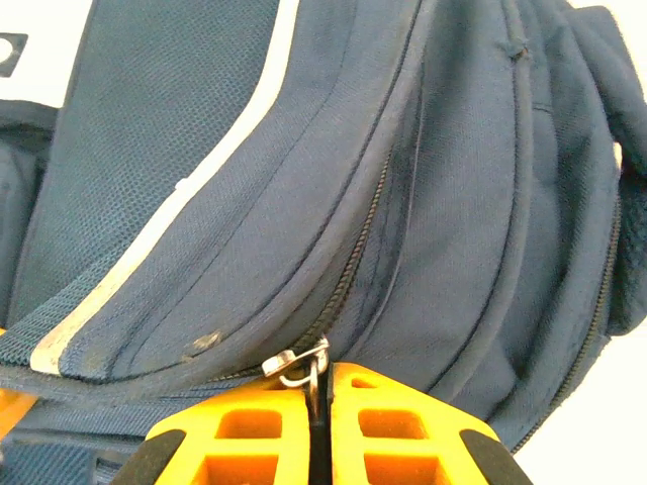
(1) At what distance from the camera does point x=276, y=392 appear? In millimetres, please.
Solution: It's 76 millimetres away.
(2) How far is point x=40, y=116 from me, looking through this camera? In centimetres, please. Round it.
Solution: I'd say 18 centimetres.
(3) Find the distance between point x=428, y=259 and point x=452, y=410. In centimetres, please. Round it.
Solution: Close to 5 centimetres.
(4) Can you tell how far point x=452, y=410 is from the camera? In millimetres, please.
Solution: About 69 millimetres from the camera.
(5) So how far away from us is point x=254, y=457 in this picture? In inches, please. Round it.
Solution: It's roughly 2 inches from the lens.
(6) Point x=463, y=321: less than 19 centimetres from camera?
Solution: Yes.
